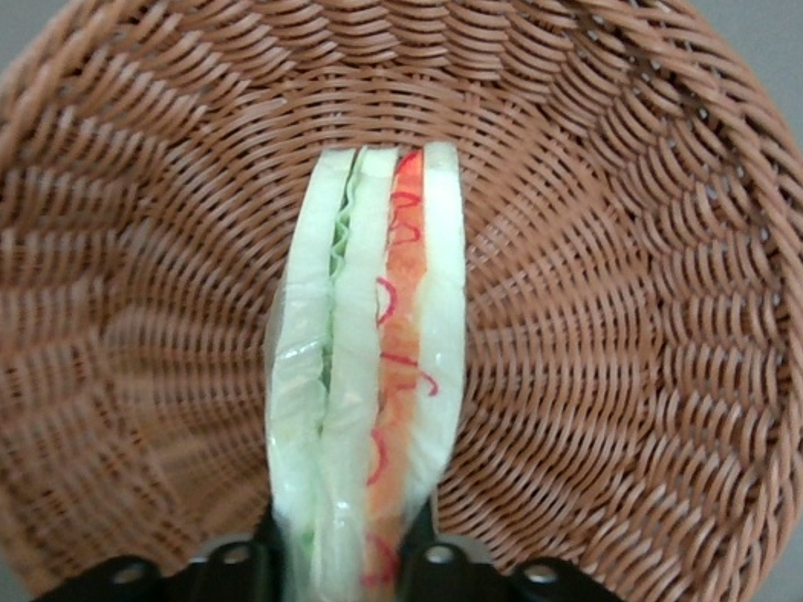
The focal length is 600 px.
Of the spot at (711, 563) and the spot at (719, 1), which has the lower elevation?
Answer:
The spot at (719, 1) is lower.
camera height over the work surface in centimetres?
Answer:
It's 23.9 cm up.
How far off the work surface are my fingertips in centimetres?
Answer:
The tips are 8.9 cm up.
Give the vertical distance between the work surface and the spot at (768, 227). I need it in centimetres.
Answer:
Its height is 5.8 cm.
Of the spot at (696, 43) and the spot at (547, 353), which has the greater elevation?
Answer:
It's the spot at (696, 43).
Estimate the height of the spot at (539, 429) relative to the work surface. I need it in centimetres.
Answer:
It's 1.6 cm up.
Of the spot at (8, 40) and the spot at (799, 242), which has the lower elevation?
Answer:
It's the spot at (8, 40).
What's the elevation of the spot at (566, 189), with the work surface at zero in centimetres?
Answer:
It's 1.5 cm up.
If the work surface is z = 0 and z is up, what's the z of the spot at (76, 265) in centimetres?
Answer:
It's 2.3 cm up.
